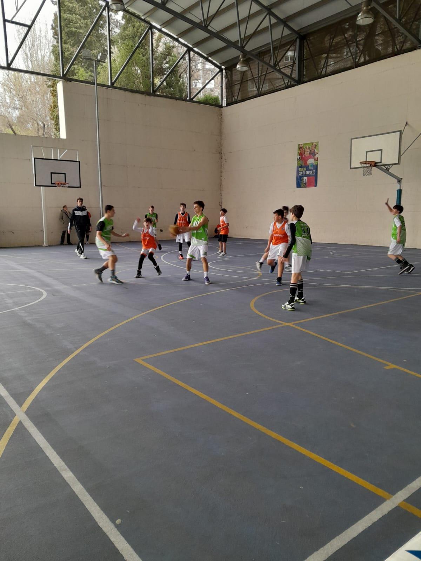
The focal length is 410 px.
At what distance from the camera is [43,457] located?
3.17m

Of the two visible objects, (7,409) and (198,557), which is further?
(7,409)

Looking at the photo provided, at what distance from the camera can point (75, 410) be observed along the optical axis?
3949 mm

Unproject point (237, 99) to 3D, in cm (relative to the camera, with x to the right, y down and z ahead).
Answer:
(175, -1163, 2630)

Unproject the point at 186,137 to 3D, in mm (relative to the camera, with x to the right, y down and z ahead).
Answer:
(-1525, -9047, 25938)

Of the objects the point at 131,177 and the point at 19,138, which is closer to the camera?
the point at 19,138

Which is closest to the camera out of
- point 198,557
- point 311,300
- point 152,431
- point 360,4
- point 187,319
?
point 198,557

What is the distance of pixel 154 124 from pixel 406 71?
1367cm

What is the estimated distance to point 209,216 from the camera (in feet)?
90.1

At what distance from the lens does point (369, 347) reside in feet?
18.7

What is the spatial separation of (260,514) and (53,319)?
5.69 meters

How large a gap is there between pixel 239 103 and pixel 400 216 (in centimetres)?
1740

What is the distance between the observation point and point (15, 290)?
32.2 feet

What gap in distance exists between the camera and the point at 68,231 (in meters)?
17.3

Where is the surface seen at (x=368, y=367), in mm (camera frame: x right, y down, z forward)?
(1922, 1060, 4973)

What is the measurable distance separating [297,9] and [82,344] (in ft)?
71.0

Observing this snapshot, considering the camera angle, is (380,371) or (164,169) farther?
(164,169)

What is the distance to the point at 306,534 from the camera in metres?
2.39

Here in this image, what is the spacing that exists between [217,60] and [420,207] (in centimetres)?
1631

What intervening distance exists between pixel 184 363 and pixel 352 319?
3.47 m

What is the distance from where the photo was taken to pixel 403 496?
2715 millimetres

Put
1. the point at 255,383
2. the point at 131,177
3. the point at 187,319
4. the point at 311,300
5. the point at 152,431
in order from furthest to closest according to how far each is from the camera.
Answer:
the point at 131,177 → the point at 311,300 → the point at 187,319 → the point at 255,383 → the point at 152,431

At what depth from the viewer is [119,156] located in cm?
2330
